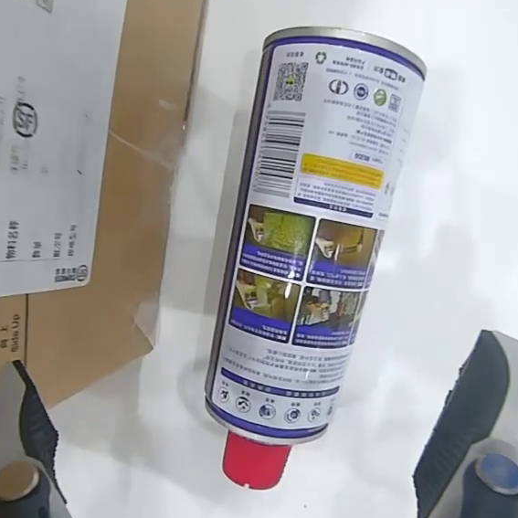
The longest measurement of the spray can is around 7.9 inches.
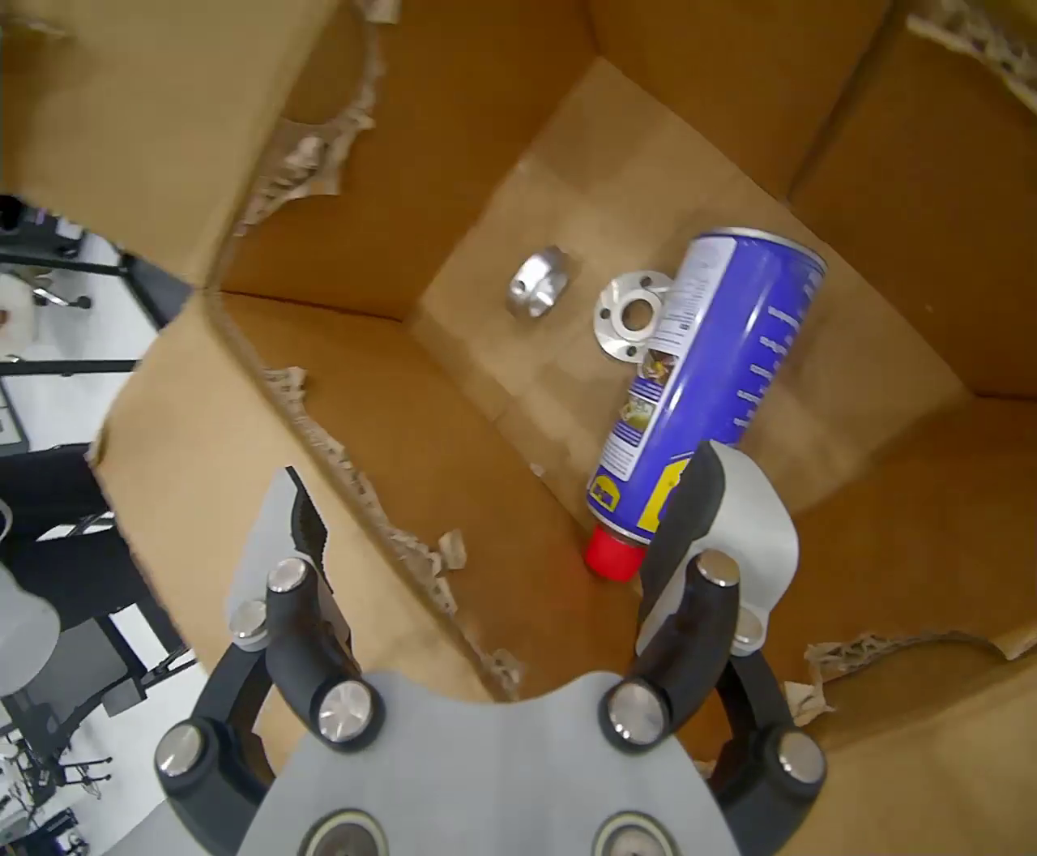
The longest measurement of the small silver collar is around 1.9 inches.
